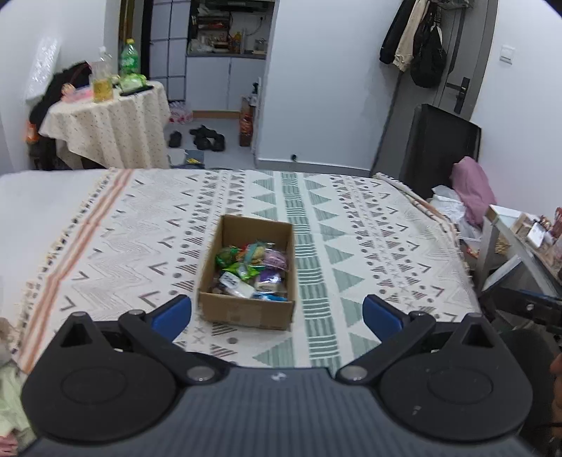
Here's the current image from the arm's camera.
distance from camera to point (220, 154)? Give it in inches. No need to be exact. It's about 80in away.
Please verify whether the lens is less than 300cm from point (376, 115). yes
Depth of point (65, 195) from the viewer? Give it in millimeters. Its depth is about 679mm.
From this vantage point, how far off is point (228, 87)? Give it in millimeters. 2539mm.
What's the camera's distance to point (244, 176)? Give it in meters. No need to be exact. Point (244, 176) sits about 0.89m away.
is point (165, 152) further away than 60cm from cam yes
